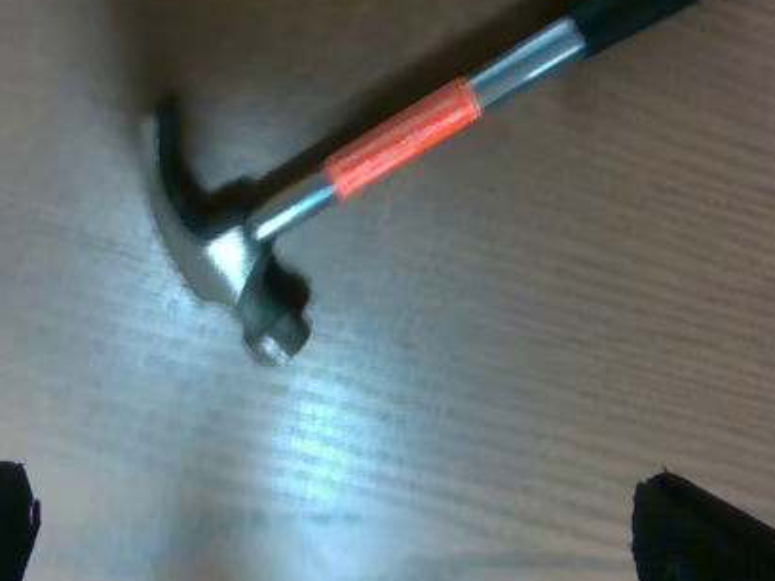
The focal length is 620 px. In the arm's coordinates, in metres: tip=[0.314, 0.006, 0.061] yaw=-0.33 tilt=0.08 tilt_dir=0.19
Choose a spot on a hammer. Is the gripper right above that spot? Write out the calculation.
Hammer: pixel (221, 226)
Spot straight below the gripper: (314, 297)
Offset right in the image ≈ -0.021 m
Offset up in the image ≈ 0.024 m
Image right, in the arm's axes = (cos(yaw), sin(yaw)) = (cos(-0.33), sin(-0.33)) = (0.946, -0.324)
Image up, in the arm's axes = (-sin(yaw), cos(yaw)) = (0.324, 0.946)
Move = offset right · image right + offset up · image up = -0.021 · (0.946, -0.324) + 0.024 · (0.324, 0.946) = (-0.012, 0.030) m
New position = tip + move = (0.314, 0.006) + (-0.012, 0.030) = (0.302, 0.036) m
Length of the move = √((-0.012)² + 0.030²) = 0.032 m
Lined up (within 0.02 m)? 0.032 ≥ 0.02, so no
